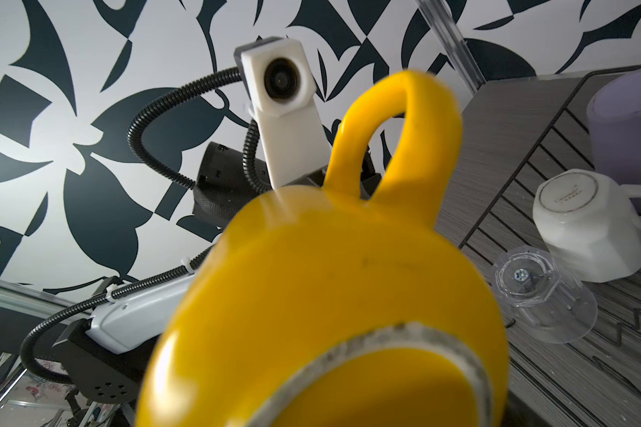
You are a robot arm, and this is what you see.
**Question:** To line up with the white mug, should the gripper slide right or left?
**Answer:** right

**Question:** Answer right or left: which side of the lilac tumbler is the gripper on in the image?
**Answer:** left

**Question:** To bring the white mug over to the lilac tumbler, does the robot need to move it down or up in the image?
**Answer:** up

